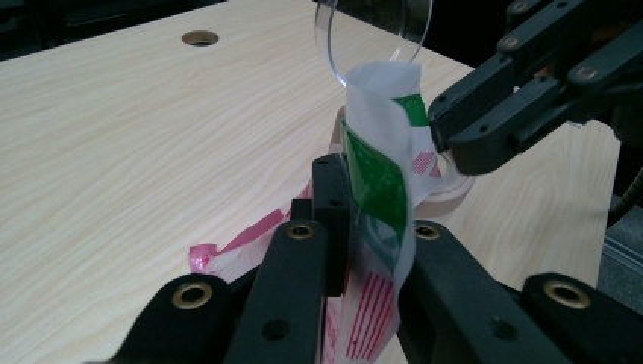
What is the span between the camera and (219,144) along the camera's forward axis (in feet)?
1.04

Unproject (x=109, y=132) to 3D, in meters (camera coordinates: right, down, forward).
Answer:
(-0.201, -0.047, 0.310)

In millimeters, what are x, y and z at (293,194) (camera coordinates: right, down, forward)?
(-24, 11, 286)

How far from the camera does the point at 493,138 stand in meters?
0.11

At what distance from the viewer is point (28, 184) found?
26.1cm

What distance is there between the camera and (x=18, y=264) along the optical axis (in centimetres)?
21.8

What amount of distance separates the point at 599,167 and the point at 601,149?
3.9 cm

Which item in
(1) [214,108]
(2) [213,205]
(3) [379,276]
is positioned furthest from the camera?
(1) [214,108]

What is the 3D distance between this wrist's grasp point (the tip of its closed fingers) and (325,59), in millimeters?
103

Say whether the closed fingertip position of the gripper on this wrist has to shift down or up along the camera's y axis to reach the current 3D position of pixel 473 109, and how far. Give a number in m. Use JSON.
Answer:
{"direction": "up", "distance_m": 0.031}

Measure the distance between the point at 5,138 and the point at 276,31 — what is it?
1.155 ft

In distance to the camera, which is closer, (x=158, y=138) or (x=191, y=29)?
(x=158, y=138)

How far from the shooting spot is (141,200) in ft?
0.86

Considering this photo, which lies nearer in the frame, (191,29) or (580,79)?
(580,79)

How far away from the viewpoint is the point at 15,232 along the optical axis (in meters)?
0.23

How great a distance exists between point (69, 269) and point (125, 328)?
6.2 cm

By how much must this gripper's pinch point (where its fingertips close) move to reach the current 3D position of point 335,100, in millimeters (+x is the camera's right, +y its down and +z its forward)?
(7, -99, 278)

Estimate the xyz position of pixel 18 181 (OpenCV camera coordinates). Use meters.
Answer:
(-0.243, -0.001, 0.262)

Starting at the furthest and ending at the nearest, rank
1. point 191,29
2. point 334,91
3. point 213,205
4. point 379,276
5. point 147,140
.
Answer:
1. point 191,29
2. point 334,91
3. point 147,140
4. point 213,205
5. point 379,276

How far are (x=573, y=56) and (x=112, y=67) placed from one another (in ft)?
1.43

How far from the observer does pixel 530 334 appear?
0.160ft

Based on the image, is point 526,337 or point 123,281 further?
point 123,281

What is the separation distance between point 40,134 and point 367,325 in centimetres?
35.7

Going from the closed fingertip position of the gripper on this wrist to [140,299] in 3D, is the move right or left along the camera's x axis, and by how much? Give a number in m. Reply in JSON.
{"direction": "left", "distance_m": 0.127}

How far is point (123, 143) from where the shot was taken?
30.3 cm

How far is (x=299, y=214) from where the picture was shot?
0.309 feet

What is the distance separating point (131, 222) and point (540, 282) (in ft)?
0.87
